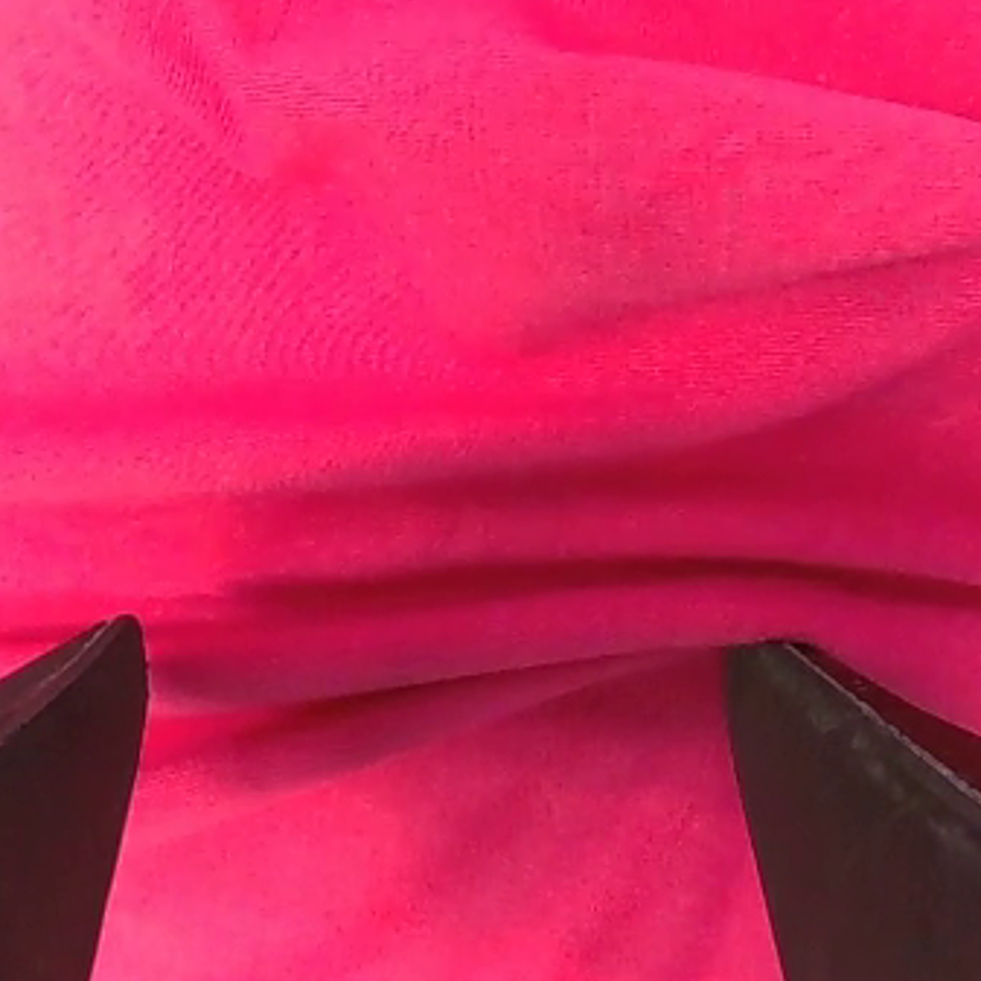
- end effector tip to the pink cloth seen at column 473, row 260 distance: 0.05 metres
